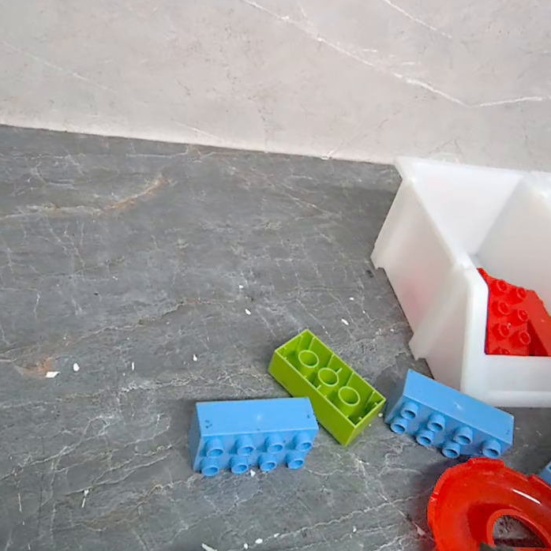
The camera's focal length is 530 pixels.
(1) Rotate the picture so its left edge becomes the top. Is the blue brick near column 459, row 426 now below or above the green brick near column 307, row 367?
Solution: Below
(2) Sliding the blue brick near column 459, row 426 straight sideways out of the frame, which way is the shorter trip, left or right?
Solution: Right
